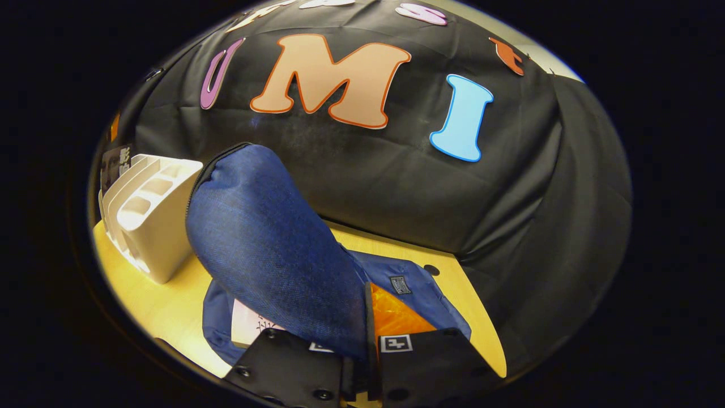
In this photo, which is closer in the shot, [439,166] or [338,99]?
[338,99]

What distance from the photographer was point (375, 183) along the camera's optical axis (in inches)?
19.16

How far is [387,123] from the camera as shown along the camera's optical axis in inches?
16.16

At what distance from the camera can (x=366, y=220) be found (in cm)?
54.5

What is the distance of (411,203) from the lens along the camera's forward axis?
0.514m

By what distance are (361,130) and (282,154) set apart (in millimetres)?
225

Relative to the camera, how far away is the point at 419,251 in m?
0.569

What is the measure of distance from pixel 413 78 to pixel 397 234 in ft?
1.735

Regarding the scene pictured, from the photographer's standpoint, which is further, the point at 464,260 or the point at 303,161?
the point at 464,260

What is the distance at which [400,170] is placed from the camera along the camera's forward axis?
0.469m

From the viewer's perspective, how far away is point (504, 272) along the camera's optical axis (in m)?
0.566

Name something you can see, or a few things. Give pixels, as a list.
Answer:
- pink-covered book (249, 326)

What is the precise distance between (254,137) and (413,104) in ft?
1.447

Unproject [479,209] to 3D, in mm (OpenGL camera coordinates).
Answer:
(384, -4, -513)

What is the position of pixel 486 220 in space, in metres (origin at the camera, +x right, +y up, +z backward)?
(0.429, -0.047, -0.529)

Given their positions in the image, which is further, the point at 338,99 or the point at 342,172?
the point at 342,172

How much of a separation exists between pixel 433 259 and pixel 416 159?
14.33 inches

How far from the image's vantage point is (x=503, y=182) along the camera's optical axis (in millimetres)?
463
